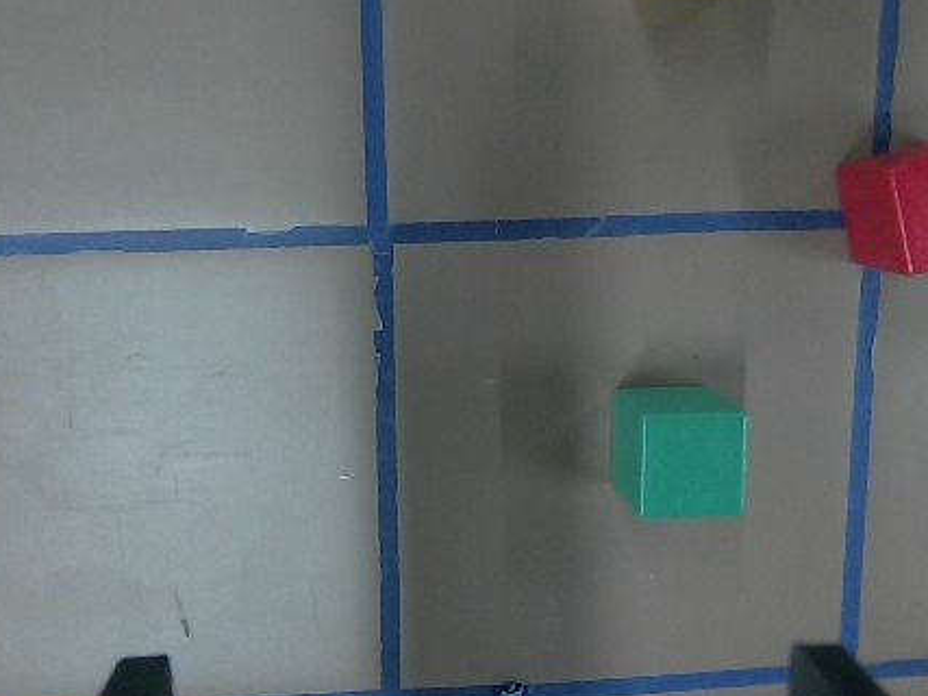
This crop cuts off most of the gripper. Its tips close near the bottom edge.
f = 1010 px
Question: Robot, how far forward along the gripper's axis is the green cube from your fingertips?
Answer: Roughly 296 millimetres

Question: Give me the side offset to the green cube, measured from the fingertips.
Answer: 116 millimetres to the right

